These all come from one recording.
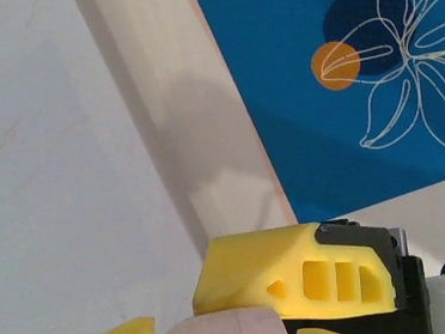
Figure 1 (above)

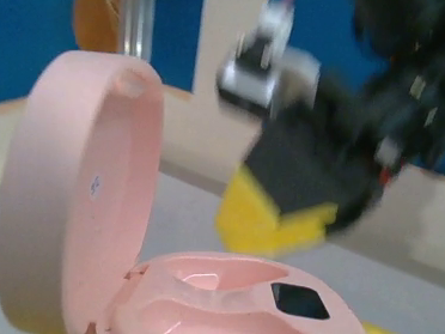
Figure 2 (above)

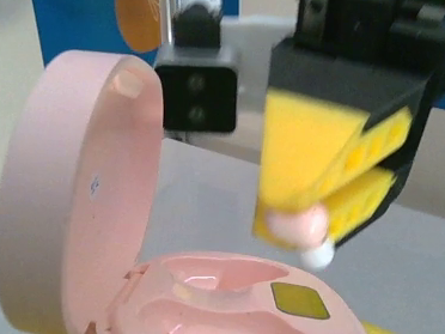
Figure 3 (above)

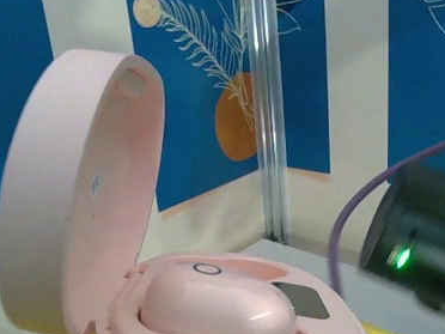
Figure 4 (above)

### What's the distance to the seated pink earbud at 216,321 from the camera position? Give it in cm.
Approximately 5.9cm

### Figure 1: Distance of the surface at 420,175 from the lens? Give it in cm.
Approximately 59.8cm

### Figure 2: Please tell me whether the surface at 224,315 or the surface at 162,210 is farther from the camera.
The surface at 162,210

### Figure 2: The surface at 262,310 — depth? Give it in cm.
Approximately 6.5cm

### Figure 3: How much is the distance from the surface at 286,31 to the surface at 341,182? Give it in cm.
Approximately 9.3cm

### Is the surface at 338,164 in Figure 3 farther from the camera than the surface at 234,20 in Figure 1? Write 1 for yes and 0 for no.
0

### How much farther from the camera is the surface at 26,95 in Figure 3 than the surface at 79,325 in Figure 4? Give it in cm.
58.4cm

